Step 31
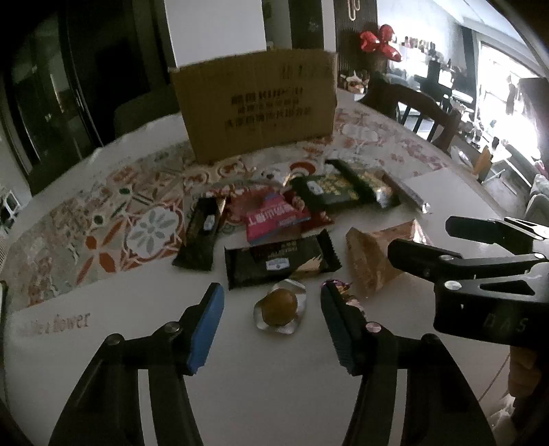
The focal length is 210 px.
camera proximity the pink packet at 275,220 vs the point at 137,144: pink packet at 275,220
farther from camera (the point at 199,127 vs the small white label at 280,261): point at 199,127
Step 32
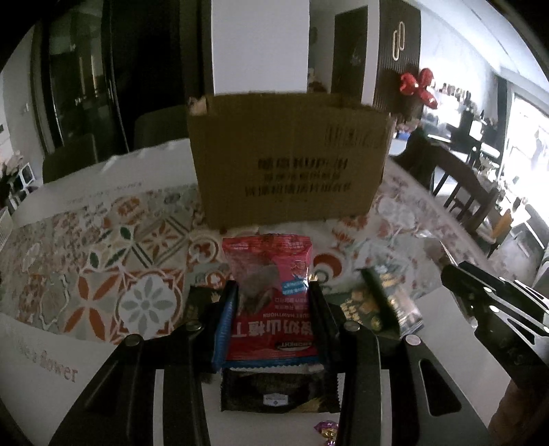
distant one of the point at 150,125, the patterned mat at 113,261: point at 150,125
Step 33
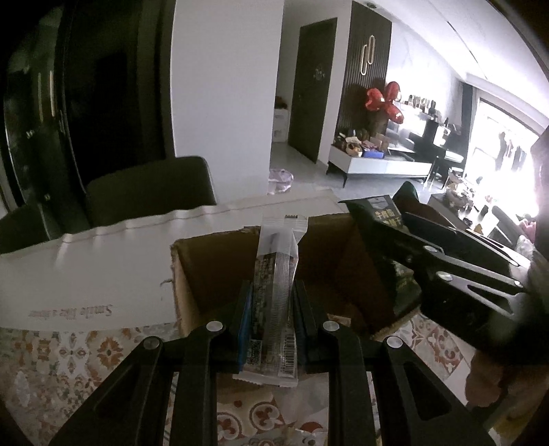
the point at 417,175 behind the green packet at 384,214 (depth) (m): 2.511
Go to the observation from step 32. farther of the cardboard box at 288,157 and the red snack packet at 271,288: cardboard box
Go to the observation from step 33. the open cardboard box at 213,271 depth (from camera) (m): 0.229
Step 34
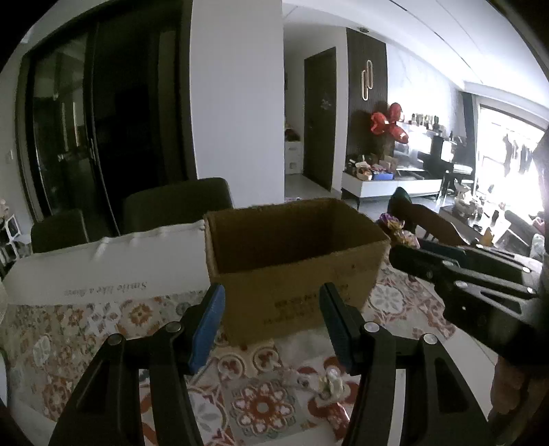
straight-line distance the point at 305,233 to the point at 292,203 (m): 0.065
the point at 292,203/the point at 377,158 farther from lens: point at 377,158
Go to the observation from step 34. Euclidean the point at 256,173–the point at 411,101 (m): 2.750
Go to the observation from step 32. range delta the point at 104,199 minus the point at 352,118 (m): 0.153
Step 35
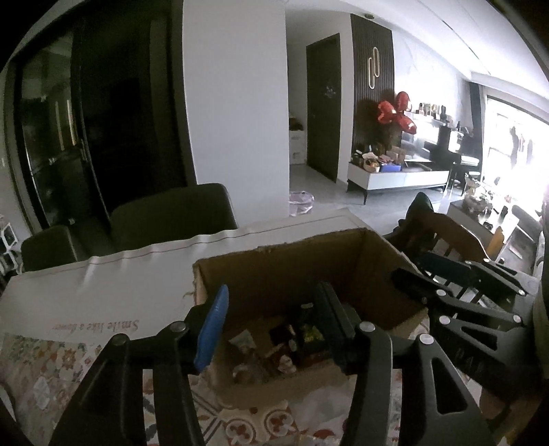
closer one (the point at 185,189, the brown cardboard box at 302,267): brown cardboard box at 302,267
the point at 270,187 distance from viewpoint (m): 1.372
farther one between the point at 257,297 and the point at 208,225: point at 208,225
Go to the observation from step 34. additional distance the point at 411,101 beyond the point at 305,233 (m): 1.753
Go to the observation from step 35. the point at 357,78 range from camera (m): 1.721
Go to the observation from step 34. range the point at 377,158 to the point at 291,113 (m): 1.957
